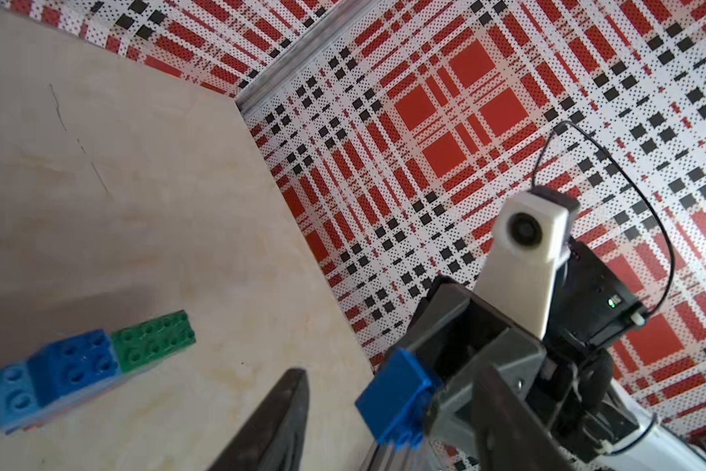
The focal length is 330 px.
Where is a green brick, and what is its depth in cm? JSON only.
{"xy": [148, 341], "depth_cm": 26.9}
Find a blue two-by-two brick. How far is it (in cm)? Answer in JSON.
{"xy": [26, 390], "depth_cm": 19.9}
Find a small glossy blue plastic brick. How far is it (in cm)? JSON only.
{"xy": [73, 363], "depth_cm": 20.9}
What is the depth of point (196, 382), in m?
0.364
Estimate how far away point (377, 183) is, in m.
0.741
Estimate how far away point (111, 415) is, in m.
0.289
